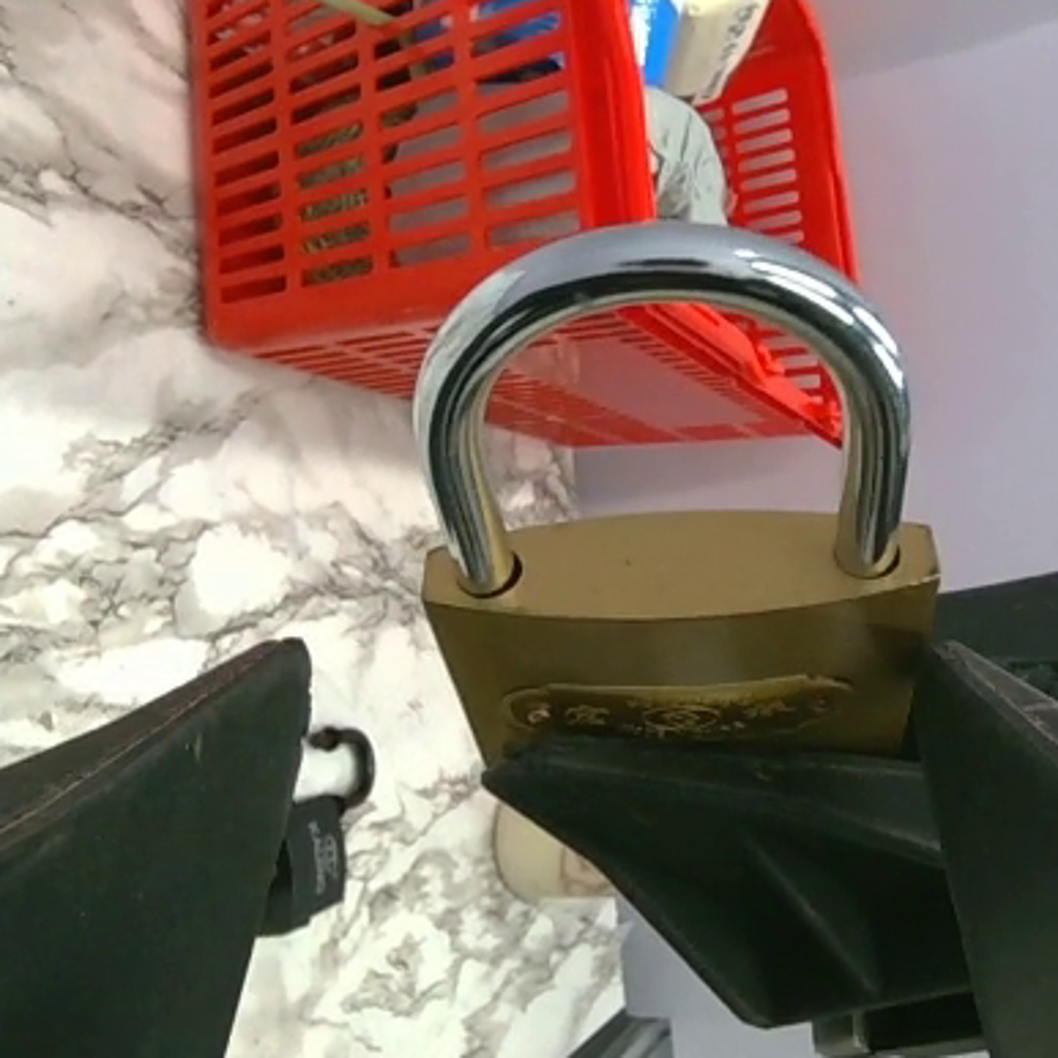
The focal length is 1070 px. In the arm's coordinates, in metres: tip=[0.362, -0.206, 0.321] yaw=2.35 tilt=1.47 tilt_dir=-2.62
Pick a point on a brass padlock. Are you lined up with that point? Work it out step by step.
Brass padlock: pixel (690, 627)
Going straight down, the gripper lands at: (606, 659)
Offset right in the image ~ -0.010 m (measured in the arm's xy plane; from this camera angle, the point appears right of the landing spot)
Offset up in the image ~ 0.000 m
Image right, in the arm's axes = (cos(yaw), sin(yaw)) = (cos(2.35), sin(2.35)) = (-0.703, 0.711)
Image up, in the arm's axes = (-sin(yaw), cos(yaw)) = (-0.711, -0.703)
Move = offset right * image right + offset up * image up = -0.010 * (-0.703, 0.711) + 0.000 * (-0.711, -0.703) = (0.007, -0.007) m
Target = tip + move = (0.362, -0.206) + (0.007, -0.007) = (0.369, -0.213) m
Distance to move = sqrt(0.007**2 + (-0.007)**2) = 0.010 m
Lined up (within 0.02 m)? 0.010 < 0.02, so yes
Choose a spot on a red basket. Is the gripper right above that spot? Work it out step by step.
Red basket: pixel (400, 157)
Going straight down, the gripper lands at: (606, 659)
Offset right in the image ~ 0.152 m (measured in the arm's xy plane; from this camera angle, the point appears left of the landing spot)
Offset up in the image ~ 0.279 m
Image right, in the arm's axes = (cos(yaw), sin(yaw)) = (cos(2.35), sin(2.35)) = (-0.703, 0.711)
Image up, in the arm's axes = (-sin(yaw), cos(yaw)) = (-0.711, -0.703)
Move = offset right * image right + offset up * image up = 0.152 * (-0.703, 0.711) + 0.279 * (-0.711, -0.703) = (-0.305, -0.088) m
Target = tip + move = (0.362, -0.206) + (-0.305, -0.088) = (0.057, -0.294) m
Distance to move = sqrt((-0.305)**2 + (-0.088)**2) = 0.317 m
Lined up (within 0.02 m)? 0.317 >= 0.02, so no
